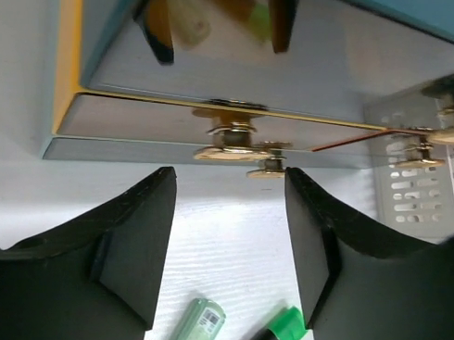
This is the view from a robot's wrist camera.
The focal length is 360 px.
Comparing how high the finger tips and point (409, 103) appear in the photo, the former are lower.
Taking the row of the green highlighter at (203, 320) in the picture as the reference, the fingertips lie above it.
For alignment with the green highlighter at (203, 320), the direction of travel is left.
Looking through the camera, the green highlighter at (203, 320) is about 267 millimetres away.
